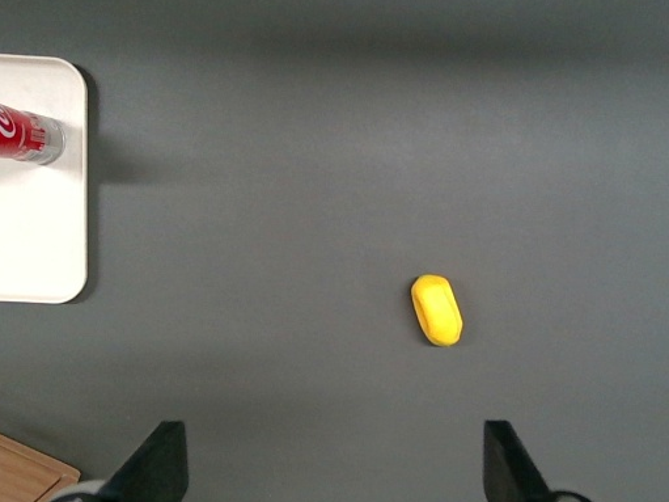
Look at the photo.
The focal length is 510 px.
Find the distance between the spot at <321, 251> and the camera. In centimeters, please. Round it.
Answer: 58 cm
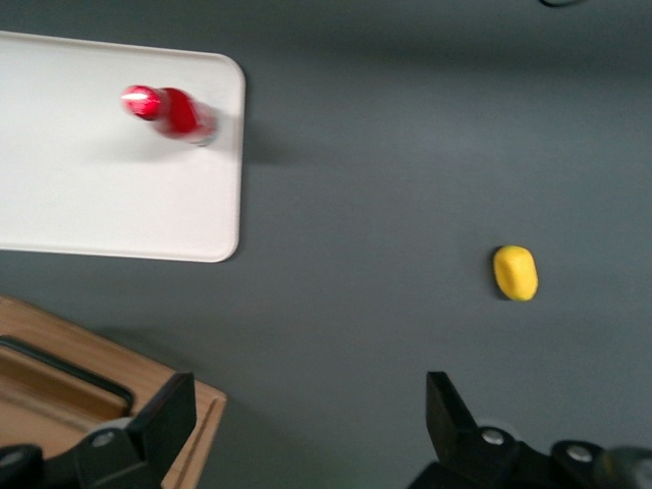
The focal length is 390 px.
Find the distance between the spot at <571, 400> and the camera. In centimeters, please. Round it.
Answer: 63 cm
